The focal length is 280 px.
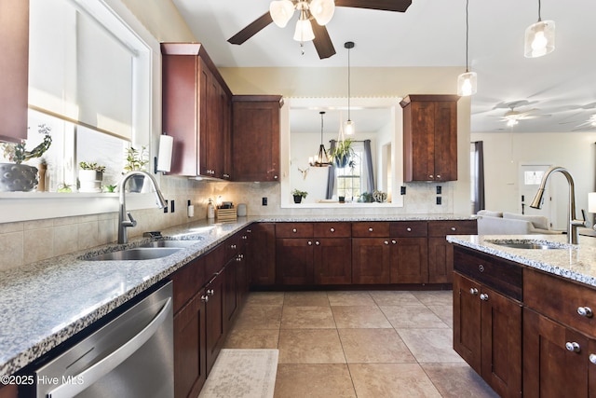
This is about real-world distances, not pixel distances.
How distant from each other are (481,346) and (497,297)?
0.37m

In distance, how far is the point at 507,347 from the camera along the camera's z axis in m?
1.44

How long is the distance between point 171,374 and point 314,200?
7.32 m

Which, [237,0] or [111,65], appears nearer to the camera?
[111,65]

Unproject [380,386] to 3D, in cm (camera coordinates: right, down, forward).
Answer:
(53, 120, 180)

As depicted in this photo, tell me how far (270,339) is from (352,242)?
5.15ft

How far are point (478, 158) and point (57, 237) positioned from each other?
922 cm

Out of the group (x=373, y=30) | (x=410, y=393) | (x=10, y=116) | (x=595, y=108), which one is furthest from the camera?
(x=595, y=108)

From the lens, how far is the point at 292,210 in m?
4.03

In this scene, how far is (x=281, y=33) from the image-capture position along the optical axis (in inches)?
126

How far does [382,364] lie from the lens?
2023 millimetres

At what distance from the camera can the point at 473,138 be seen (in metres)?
8.09

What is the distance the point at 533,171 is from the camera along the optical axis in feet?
26.5

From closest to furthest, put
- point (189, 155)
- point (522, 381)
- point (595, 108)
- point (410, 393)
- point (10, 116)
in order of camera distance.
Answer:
point (10, 116) < point (522, 381) < point (410, 393) < point (189, 155) < point (595, 108)

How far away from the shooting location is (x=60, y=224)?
1440mm

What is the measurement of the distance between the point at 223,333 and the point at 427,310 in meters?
2.12

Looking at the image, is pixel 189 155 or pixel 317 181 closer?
pixel 189 155

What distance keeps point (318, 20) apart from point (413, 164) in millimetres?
2393

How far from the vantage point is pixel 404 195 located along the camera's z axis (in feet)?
13.3

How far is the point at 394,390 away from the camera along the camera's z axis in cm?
177

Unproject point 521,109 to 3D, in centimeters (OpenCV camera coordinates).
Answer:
(477, -190, 600)

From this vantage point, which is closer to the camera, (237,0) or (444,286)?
(237,0)

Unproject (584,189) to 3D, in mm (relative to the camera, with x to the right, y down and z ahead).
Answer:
(8230, -268, 8102)
